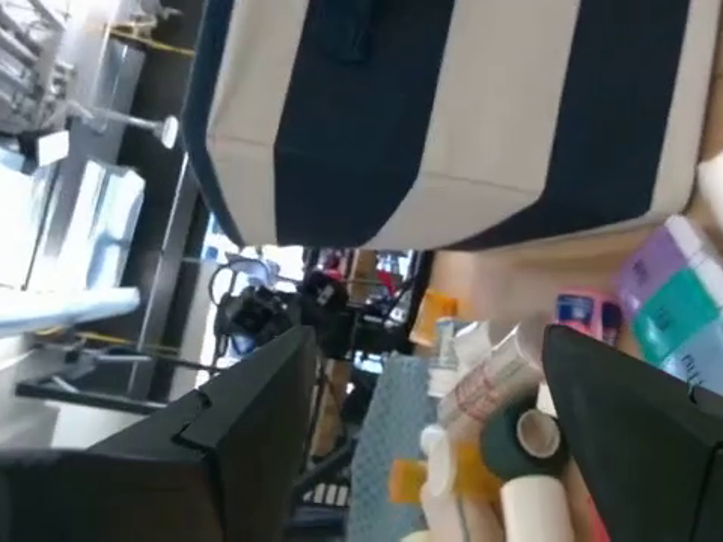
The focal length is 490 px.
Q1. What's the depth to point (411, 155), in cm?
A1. ~22.5 centimeters

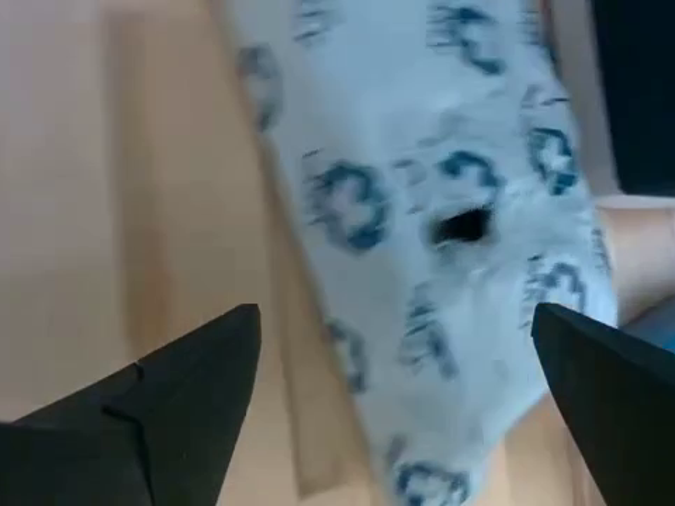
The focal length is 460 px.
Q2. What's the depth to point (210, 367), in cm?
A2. ~7.7 centimeters

